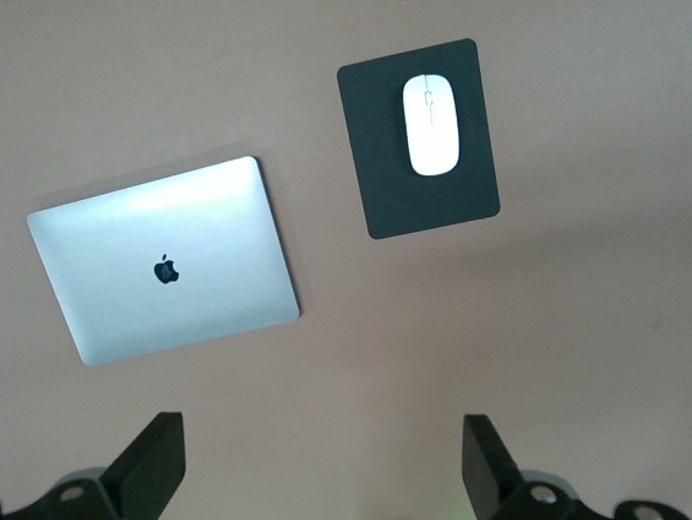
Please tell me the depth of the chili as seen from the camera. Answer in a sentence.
I can't tell, because I don't see any chili.
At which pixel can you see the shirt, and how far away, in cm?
I don't see any shirt in this image.
Point to the mouse, then give the depth in cm.
<430, 124>, 53.9 centimetres
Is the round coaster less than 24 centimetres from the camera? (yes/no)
This photo doesn't show any round coaster.
